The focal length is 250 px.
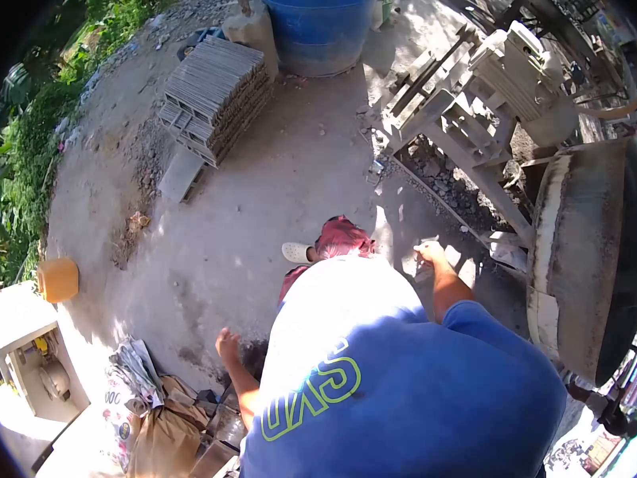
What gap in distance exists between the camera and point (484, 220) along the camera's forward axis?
4.083 ft

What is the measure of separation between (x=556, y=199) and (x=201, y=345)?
82.99 inches

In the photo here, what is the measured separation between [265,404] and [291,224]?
45.29 inches

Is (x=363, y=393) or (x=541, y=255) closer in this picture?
(x=363, y=393)

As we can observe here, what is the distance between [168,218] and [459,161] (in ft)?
5.169

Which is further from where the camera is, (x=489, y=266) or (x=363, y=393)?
(x=489, y=266)

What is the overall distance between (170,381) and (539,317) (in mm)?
2166

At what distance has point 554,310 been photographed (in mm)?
621

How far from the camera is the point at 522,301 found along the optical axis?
1232mm

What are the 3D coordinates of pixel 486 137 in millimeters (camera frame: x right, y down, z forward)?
(559, -355, 632)

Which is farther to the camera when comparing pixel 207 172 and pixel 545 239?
pixel 207 172

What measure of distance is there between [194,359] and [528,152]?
8.815 feet

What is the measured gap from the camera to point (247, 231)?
131.9cm

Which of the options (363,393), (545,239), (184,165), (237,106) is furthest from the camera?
(184,165)

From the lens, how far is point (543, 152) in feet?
3.185

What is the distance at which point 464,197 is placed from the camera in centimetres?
129.1

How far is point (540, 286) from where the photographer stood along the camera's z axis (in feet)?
2.350

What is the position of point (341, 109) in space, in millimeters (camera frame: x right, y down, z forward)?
(126, -766, 1300)

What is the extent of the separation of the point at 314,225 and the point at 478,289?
3.833 feet

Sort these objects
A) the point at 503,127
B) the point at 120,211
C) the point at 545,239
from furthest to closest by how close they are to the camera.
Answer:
1. the point at 120,211
2. the point at 545,239
3. the point at 503,127

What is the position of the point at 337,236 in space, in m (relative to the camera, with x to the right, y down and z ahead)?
(0.051, -0.008, 0.675)

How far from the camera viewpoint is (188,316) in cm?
135.4

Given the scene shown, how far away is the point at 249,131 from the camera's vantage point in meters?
1.292
